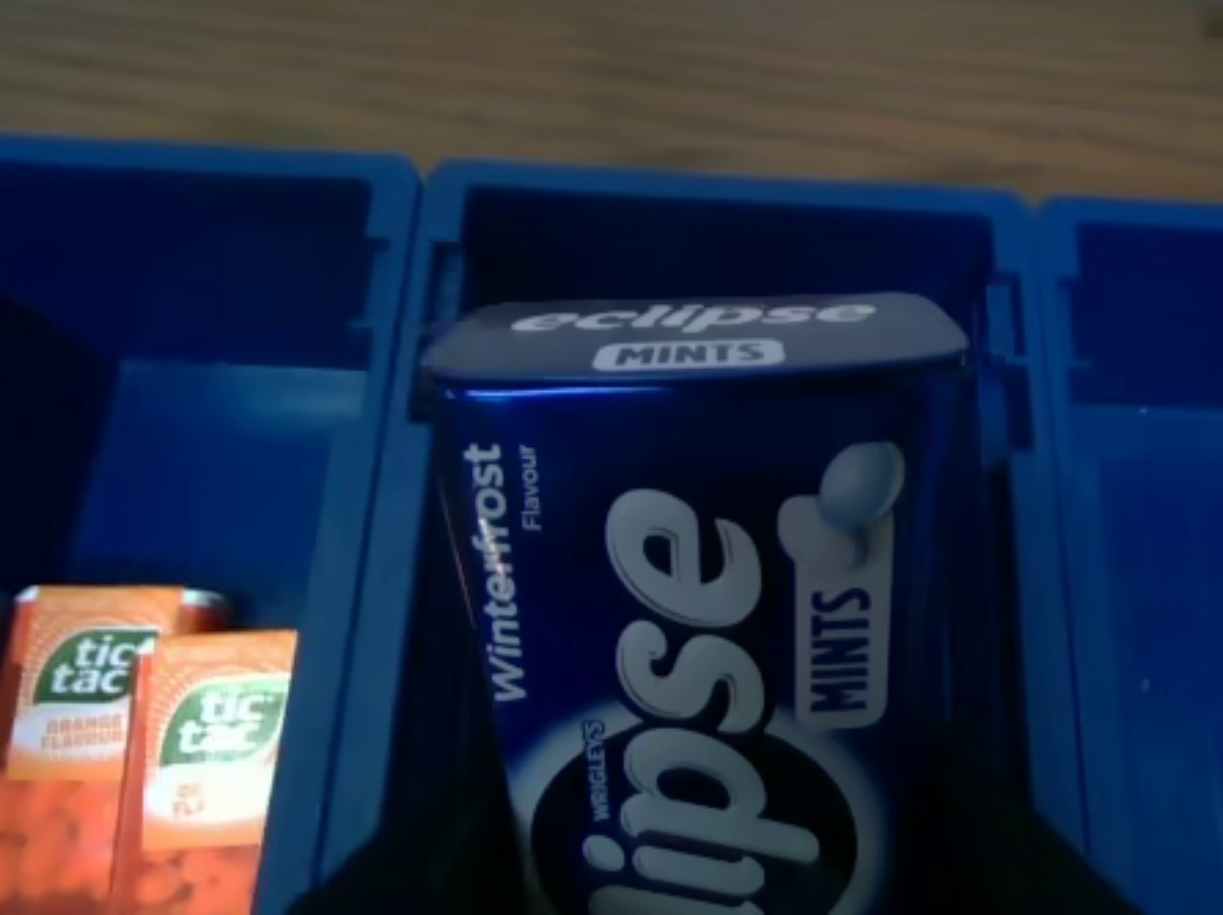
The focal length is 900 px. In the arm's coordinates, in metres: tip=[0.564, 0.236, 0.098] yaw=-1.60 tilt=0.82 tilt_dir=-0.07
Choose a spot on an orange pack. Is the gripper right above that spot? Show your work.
Orange pack: at (31, 869)
Going straight down, the gripper lands at: (740, 705)
Error right in the picture: about -0.124 m
Error up in the picture: about -0.031 m
Picture right, in the arm's axes = (cos(yaw), sin(yaw)) = (cos(-1.60), sin(-1.60)) = (-0.029, -1.000)
Picture up, in the arm's axes = (-sin(yaw), cos(yaw)) = (1.000, -0.029)
Move = error right * picture right + error up * picture up = -0.124 * (-0.029, -1.000) + (-0.031) * (1.000, -0.029) = (-0.027, 0.125) m
New position = tip + move = (0.564, 0.236) + (-0.027, 0.125) = (0.537, 0.361) m
Distance to move = sqrt((-0.027)^2 + 0.125^2) = 0.128 m
Lined up (within 0.02 m)? 0.128 >= 0.02, so no
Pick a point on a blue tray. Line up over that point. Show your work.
Blue tray: at (133, 295)
Going straight down, the gripper lands at: (740, 705)
Error right in the picture: about -0.123 m
Error up in the picture: about 0.078 m
Picture right, in the arm's axes = (cos(yaw), sin(yaw)) = (cos(-1.60), sin(-1.60)) = (-0.029, -1.000)
Picture up, in the arm's axes = (-sin(yaw), cos(yaw)) = (1.000, -0.029)
Move = error right * picture right + error up * picture up = -0.123 * (-0.029, -1.000) + 0.078 * (1.000, -0.029) = (0.082, 0.121) m
New position = tip + move = (0.564, 0.236) + (0.082, 0.121) = (0.646, 0.357) m
Distance to move = sqrt(0.082^2 + 0.121^2) = 0.146 m
Lined up to begin with (within 0.02 m)? 0.146 >= 0.02, so no
